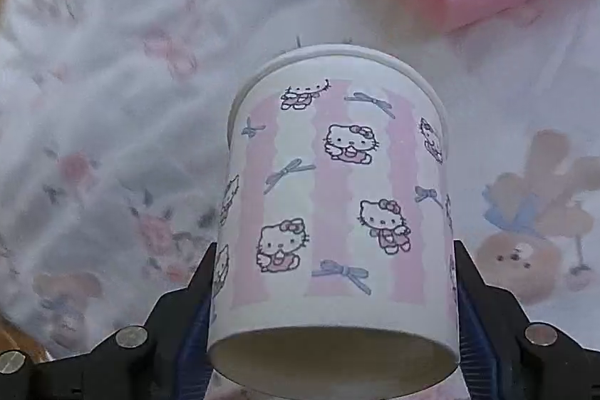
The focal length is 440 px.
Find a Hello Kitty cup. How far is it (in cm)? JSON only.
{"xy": [335, 288], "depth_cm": 7.8}
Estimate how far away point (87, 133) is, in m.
0.233
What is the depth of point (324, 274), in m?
0.079
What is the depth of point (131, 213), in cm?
22.3
